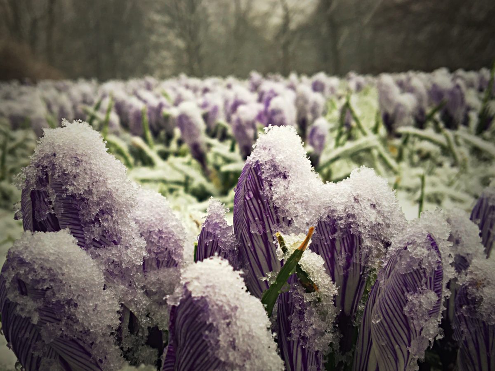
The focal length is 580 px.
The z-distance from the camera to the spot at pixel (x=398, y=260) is 5 in.
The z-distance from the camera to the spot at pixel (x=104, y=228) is 6 in.
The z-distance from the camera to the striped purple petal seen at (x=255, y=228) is 6 in.
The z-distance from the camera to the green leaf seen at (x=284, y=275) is 5 in.
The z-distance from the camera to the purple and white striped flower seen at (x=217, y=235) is 6 in.
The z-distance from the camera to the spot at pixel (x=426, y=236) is 5 in.
